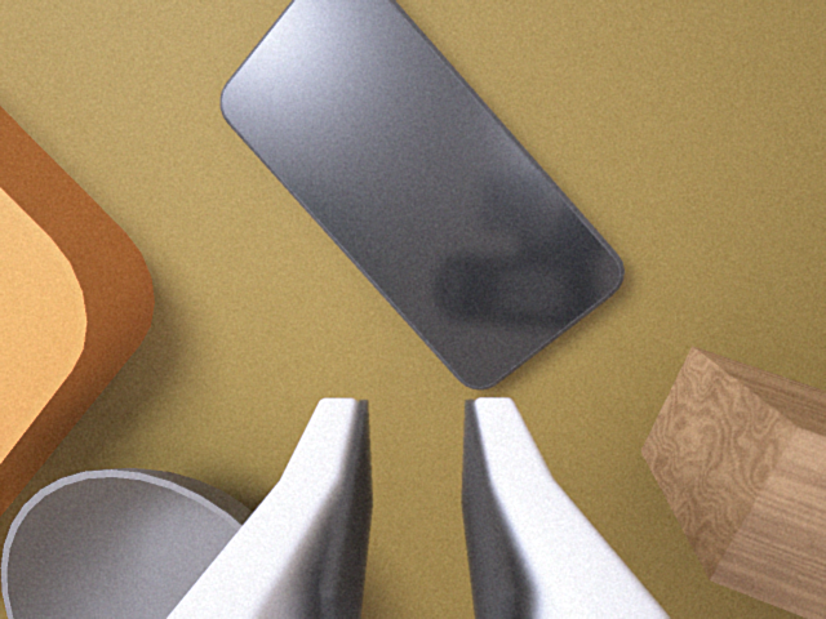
Needed: the hand-frame displacement taking the fingertips to the phone located at (420, 185). Use cm. Reply in plain English. Answer: The phone located at (420, 185) is 0.1 cm right, 3.7 cm up and 9.9 cm forward.
Q: lateral offset of the bowl located at (115, 544) from the end effector's fingertips. Use cm. Reply in plain English. Answer: Close to 14.4 cm left.
Find the gripper displacement, left-right and up-down in the camera view, that aligns it with the spot at (203, 498). Use cm. Reply in plain English. Answer: Shift it 7.8 cm left and 7.1 cm down.
